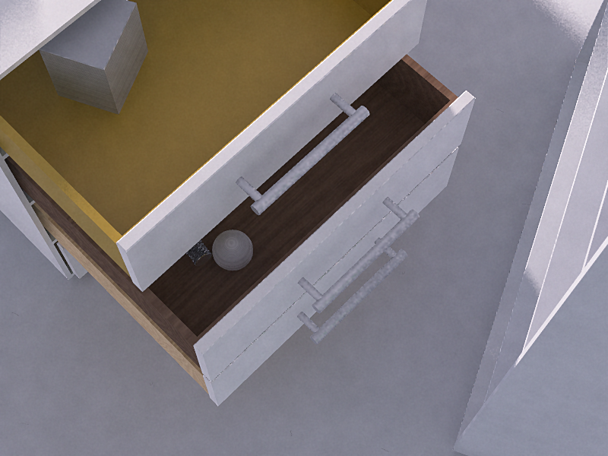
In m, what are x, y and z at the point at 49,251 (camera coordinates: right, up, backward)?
(-0.288, -0.027, -1.216)

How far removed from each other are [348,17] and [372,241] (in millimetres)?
234

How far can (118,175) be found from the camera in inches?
38.35

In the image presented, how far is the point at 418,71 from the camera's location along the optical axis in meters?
1.050

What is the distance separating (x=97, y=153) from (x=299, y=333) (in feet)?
1.280

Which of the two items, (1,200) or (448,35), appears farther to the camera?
(448,35)

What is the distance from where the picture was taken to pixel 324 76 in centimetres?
90.3

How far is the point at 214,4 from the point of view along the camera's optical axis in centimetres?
104.3

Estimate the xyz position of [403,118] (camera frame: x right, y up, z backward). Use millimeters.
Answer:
(104, 114, -1119)

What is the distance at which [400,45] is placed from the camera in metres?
0.995

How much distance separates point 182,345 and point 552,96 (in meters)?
0.645

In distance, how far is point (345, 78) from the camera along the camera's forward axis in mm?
944

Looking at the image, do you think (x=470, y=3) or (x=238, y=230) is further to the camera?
(x=470, y=3)

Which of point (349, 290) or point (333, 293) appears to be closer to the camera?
point (333, 293)

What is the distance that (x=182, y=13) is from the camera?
103.8 centimetres

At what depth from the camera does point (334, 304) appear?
128.1 centimetres

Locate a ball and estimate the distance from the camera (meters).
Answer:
(232, 250), 1.022 meters

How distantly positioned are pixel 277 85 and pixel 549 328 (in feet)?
1.239
